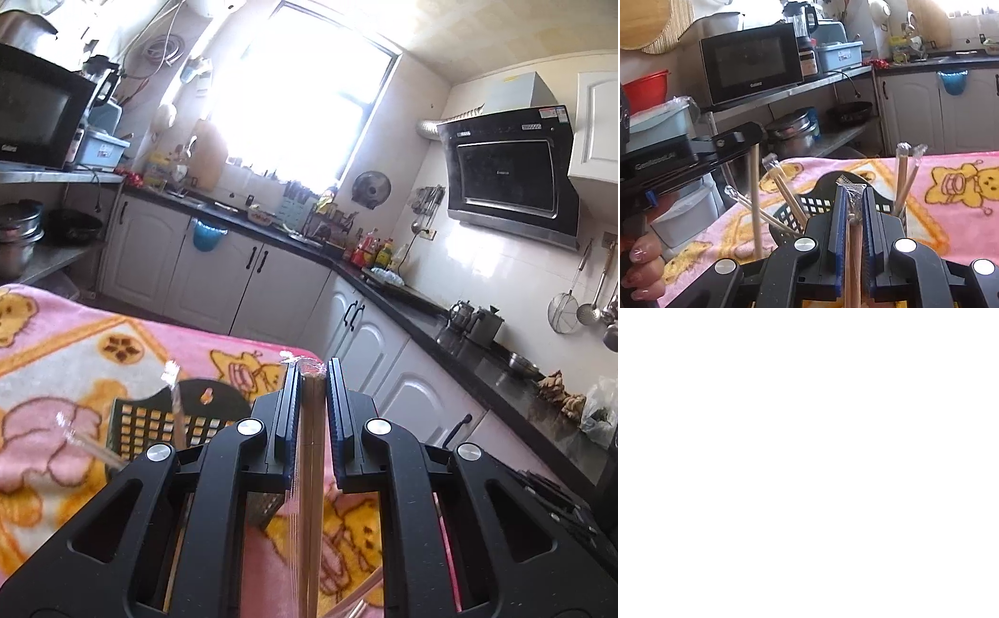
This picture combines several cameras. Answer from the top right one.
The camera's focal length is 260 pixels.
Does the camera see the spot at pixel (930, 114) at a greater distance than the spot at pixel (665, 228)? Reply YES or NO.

YES.

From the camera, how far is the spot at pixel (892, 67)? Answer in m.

1.52m.

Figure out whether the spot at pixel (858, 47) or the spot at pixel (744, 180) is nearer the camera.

The spot at pixel (744, 180).

